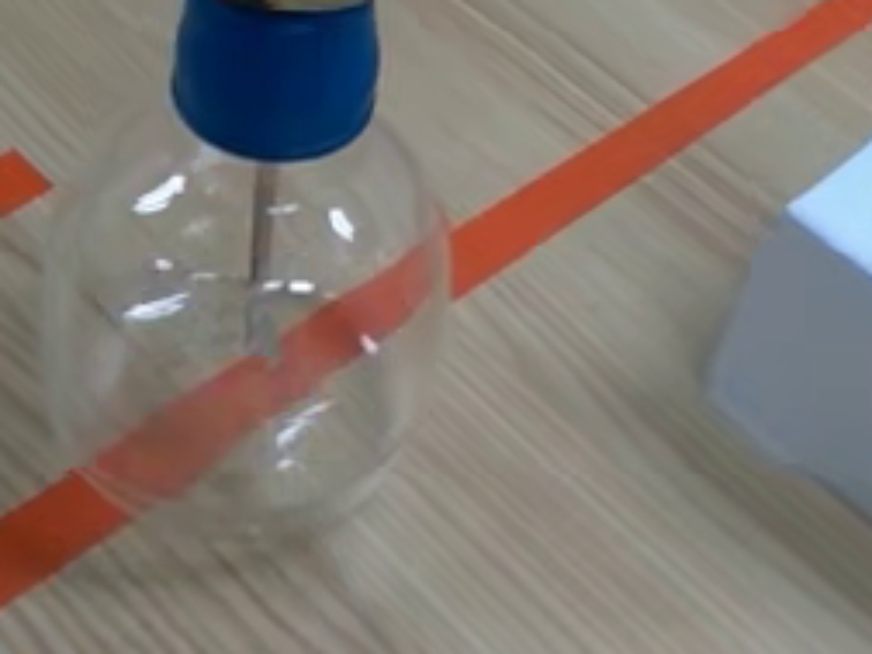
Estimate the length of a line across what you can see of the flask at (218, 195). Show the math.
Physical size ≈ 8.0 cm
Edges: (64, 195), (430, 195)
Apparent size = 430 − 64 = 366 px
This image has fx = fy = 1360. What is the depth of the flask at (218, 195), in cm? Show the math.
Distance = focal length × physical size ÷ apparent size = 1360 × 8.0 ÷ 366 = 29.7 cm
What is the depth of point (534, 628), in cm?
32.8
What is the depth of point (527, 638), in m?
0.326
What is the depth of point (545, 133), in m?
0.449
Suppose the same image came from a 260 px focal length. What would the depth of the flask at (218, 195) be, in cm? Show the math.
Distance = focal length × physical size ÷ apparent size = 260 × 8.0 ÷ 366 = 5.7 cm
